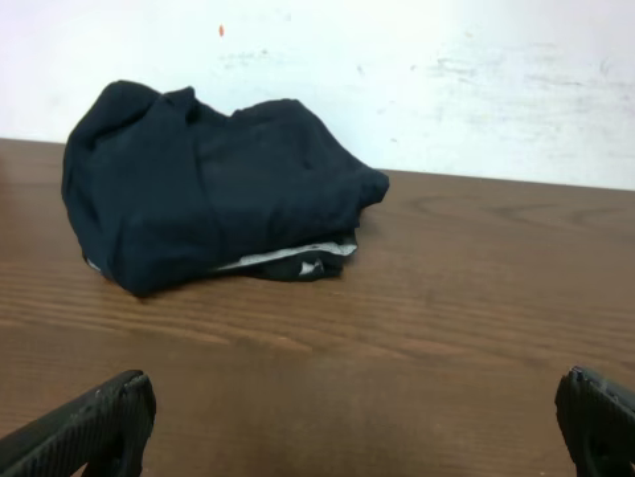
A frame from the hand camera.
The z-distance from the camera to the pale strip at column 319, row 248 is 0.382 metres.
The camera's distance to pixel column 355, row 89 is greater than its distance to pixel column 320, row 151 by 0.107 metres.
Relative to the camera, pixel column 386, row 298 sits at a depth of 0.374 metres.
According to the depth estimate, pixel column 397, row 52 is 0.515 metres from the camera.
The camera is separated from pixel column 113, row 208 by 0.325 metres.
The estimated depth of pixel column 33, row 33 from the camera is 0.569 metres.
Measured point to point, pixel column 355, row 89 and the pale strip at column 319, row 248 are 0.261 metres apart.
